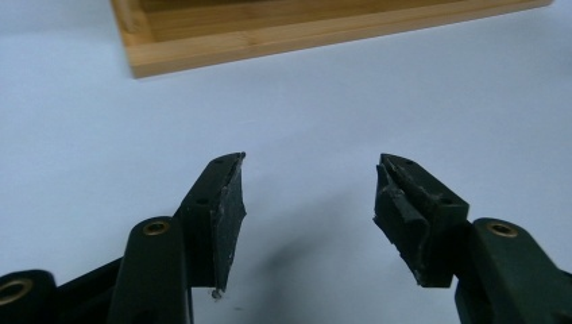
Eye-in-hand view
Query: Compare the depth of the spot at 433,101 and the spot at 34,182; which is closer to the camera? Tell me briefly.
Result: I'd say the spot at 34,182.
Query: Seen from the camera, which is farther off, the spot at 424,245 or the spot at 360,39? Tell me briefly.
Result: The spot at 360,39 is further.
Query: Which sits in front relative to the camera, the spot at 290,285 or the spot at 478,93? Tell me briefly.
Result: The spot at 290,285 is closer to the camera.
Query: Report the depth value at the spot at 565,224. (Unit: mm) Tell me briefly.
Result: I'd say 159 mm.
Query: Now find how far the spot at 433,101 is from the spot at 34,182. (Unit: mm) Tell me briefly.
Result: The distance is about 238 mm.
